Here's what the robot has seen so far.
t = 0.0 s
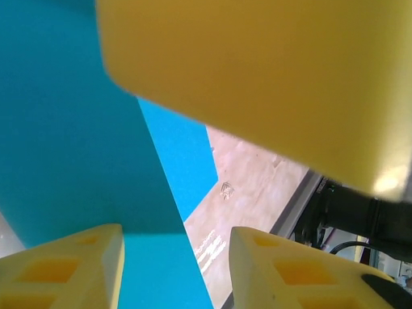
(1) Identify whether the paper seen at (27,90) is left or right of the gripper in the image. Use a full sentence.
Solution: To reach the paper seen at (27,90), the hand has to go left.
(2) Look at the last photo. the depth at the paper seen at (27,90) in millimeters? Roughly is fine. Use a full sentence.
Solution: The z-distance from the camera to the paper seen at (27,90) is 82 millimetres.
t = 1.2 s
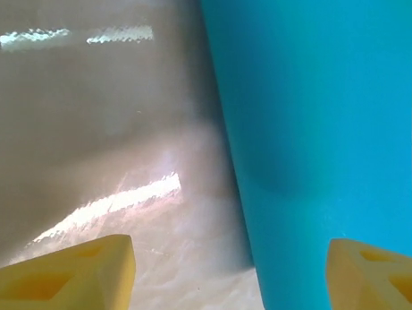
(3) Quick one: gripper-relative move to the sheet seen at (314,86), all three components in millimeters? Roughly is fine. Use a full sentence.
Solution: The fingertips will meet the sheet seen at (314,86) after a gripper-frame move of 25 millimetres right, 35 millimetres up and 33 millimetres forward.
